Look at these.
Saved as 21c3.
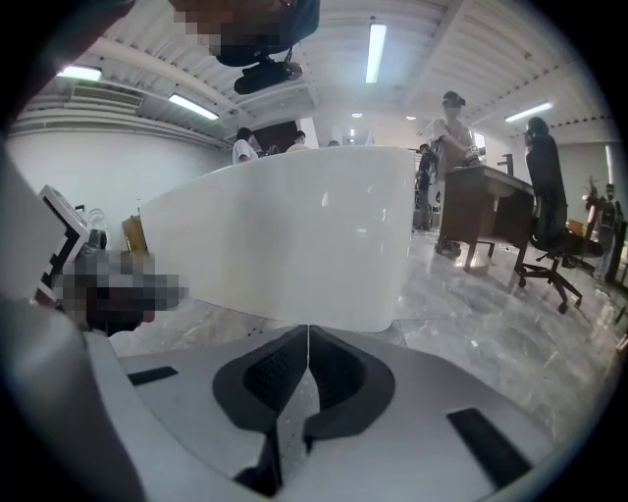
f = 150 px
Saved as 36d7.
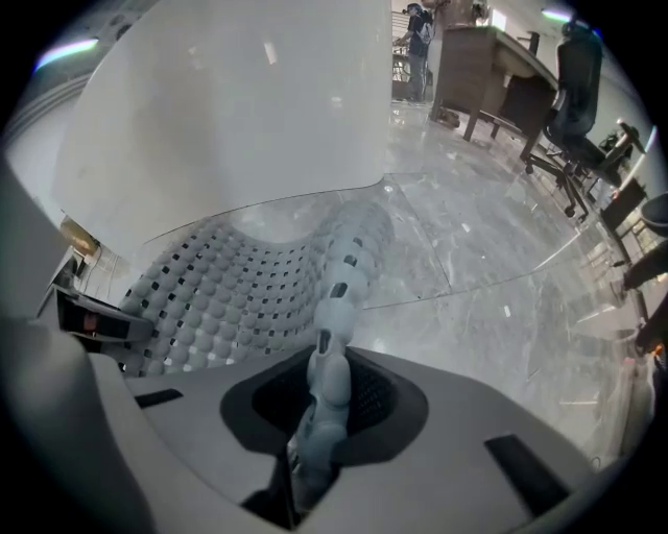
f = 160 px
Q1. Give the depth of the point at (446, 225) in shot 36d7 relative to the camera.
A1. The point at (446, 225) in shot 36d7 sits 31.6cm from the camera.

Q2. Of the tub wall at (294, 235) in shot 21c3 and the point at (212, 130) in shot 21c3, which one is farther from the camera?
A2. Of the point at (212, 130) in shot 21c3 and the tub wall at (294, 235) in shot 21c3, the one farther from the camera is the point at (212, 130) in shot 21c3.

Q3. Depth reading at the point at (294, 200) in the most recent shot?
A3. The image puts the point at (294, 200) in the most recent shot at a depth of 40.3cm.

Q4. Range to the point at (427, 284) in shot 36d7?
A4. The depth of the point at (427, 284) in shot 36d7 is 26.1cm.

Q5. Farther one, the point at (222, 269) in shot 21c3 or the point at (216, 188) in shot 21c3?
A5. Of the point at (222, 269) in shot 21c3 and the point at (216, 188) in shot 21c3, the more remote from the camera is the point at (222, 269) in shot 21c3.

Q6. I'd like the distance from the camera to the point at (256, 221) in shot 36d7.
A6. The point at (256, 221) in shot 36d7 is at a depth of 38.4cm.

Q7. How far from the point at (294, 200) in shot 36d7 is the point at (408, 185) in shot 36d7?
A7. distance from the point at (408, 185) in shot 36d7 to the point at (294, 200) in shot 36d7 is roughly 32.7cm

